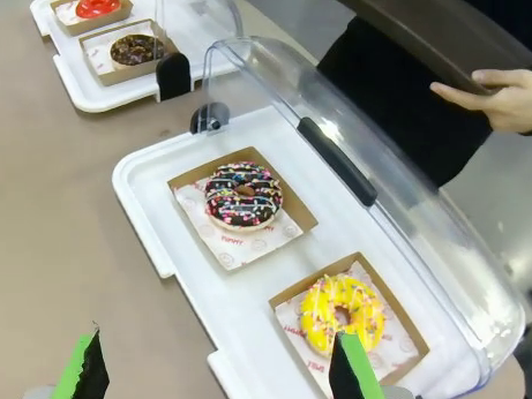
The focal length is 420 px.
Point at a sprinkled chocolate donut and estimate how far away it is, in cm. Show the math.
Position in the image: (244, 195)
Endpoints: (205, 196), (282, 196)
Size in the image = 282 - 205 = 77 px
Real size ~ 9.0 cm
Depth = focal length * real size / size in the image = 420 * 9.0 / 77 = 49.1 cm
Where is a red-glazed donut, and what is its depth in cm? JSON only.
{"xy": [97, 5], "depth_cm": 72.9}
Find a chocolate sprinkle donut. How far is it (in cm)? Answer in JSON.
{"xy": [133, 49], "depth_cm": 65.8}
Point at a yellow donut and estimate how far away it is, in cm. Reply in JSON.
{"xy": [341, 293], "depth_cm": 42.7}
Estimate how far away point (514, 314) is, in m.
0.272
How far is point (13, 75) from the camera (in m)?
0.666
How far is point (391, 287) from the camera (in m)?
0.469
